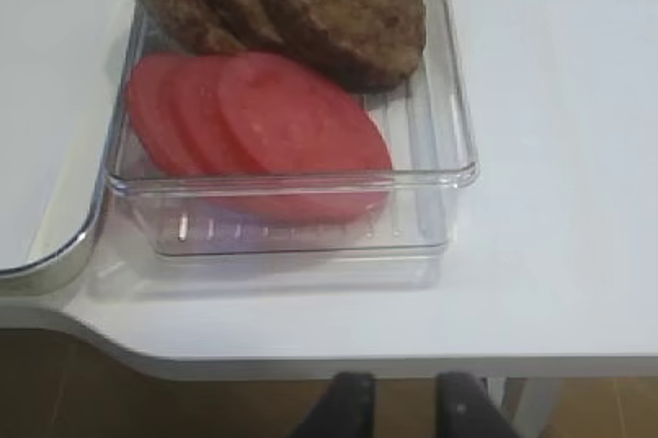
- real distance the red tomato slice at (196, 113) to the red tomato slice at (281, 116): 1.4 in
